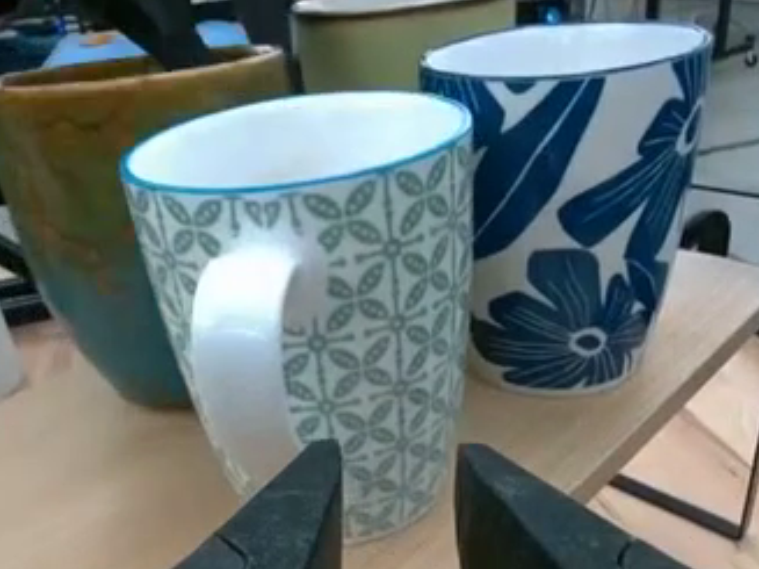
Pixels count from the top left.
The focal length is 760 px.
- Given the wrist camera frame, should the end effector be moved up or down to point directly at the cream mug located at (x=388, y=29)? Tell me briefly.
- Up in the wrist-cam view.
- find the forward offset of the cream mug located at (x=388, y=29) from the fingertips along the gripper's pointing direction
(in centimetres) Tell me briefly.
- 22.9 cm or so.
